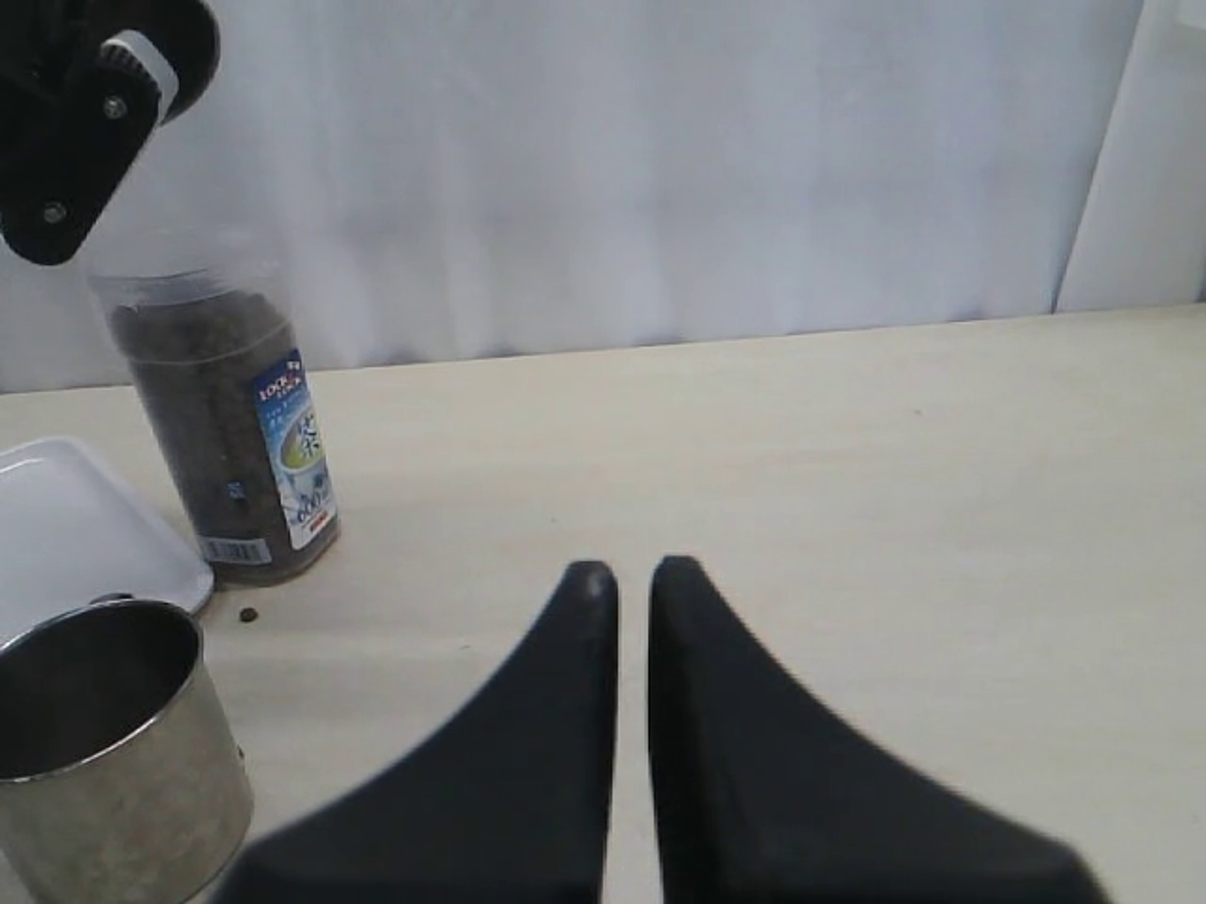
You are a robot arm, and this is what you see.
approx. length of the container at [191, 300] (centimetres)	18
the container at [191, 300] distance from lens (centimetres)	40
